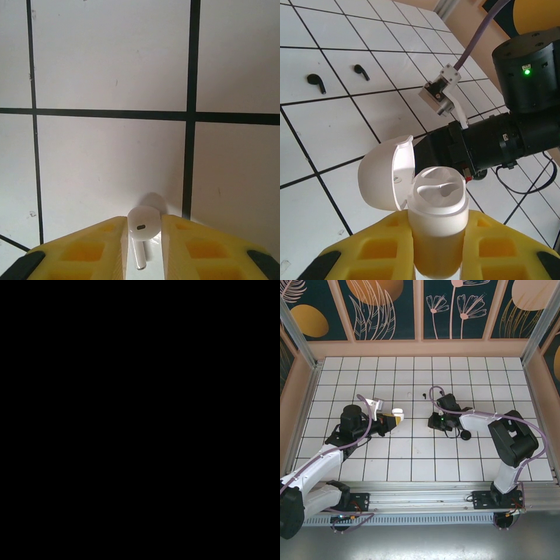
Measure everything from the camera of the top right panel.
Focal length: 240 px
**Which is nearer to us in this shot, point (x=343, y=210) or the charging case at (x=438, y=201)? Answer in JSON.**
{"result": "charging case at (x=438, y=201)"}

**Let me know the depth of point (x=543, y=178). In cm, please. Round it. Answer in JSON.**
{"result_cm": 55}

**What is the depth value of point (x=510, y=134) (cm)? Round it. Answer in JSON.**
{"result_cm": 25}

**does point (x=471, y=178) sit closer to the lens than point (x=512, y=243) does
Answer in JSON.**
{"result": false}

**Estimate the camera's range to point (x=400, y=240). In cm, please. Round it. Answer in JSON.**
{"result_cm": 7}

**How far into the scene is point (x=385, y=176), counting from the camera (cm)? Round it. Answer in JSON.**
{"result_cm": 8}

